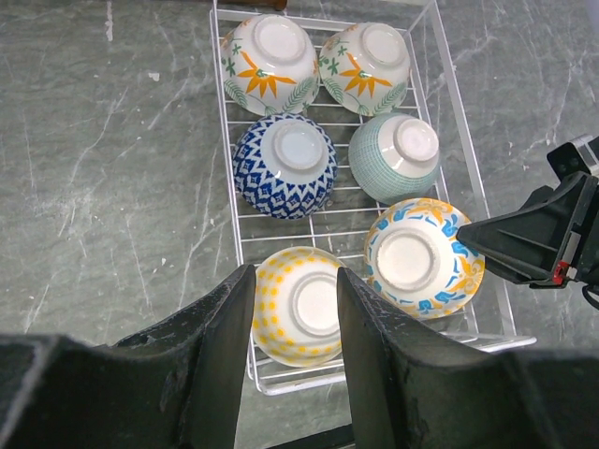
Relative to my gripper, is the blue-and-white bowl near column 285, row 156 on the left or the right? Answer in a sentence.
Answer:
In this image, the blue-and-white bowl near column 285, row 156 sits on the gripper's left.
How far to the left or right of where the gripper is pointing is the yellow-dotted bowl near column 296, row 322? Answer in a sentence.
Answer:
The left/right displacement of the yellow-dotted bowl near column 296, row 322 relative to the tool tip is 4 mm left.
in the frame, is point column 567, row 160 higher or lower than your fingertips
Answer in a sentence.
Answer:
Point column 567, row 160 is higher in the frame.
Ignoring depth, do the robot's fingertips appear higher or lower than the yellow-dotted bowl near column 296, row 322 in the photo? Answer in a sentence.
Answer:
In the photo, the robot's fingertips appear higher than the yellow-dotted bowl near column 296, row 322.
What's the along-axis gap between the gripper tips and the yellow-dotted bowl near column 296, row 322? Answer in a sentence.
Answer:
The forward distance from the fingertips along the gripper's axis to the yellow-dotted bowl near column 296, row 322 is 61 mm.
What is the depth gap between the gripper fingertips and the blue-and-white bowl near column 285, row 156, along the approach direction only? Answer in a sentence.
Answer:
The forward offset of the blue-and-white bowl near column 285, row 156 from the gripper's fingertips along the gripper's pointing direction is 190 mm.
